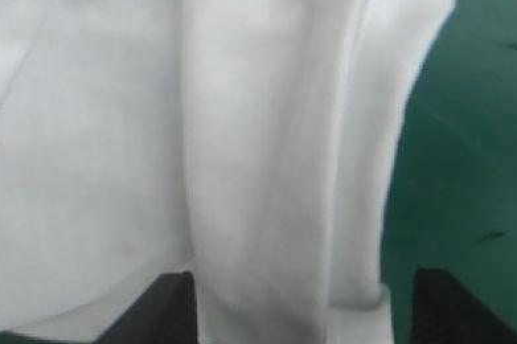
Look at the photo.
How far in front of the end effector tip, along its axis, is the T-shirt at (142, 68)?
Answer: The T-shirt at (142, 68): 33 millimeters.
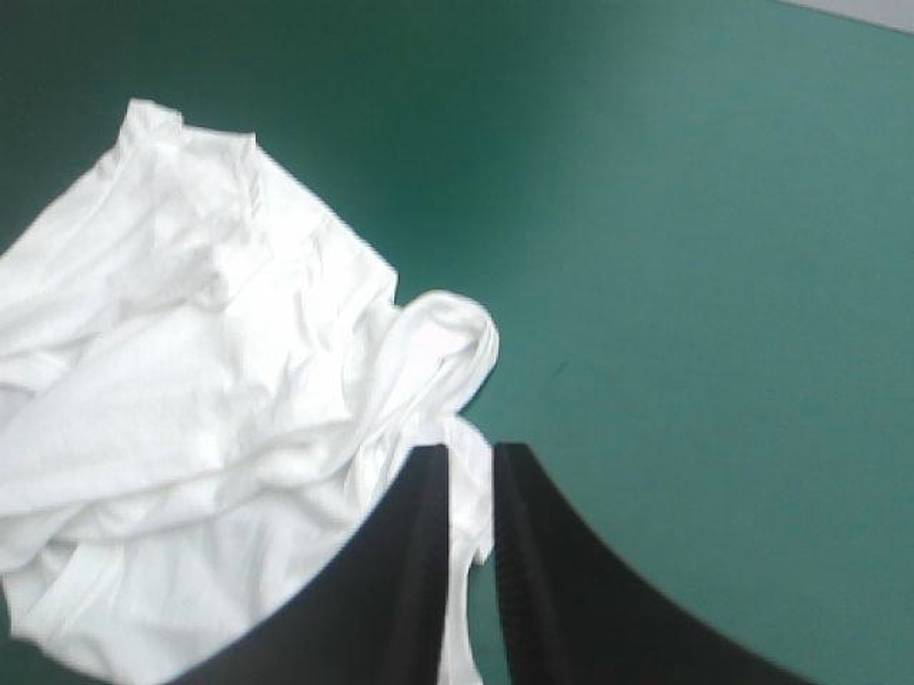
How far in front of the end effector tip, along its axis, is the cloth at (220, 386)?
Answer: The cloth at (220, 386): 261 millimeters.
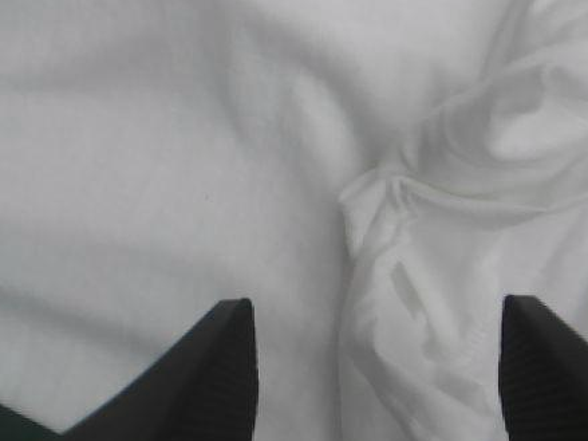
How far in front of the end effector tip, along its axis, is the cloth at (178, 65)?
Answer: The cloth at (178, 65): 109 millimeters.
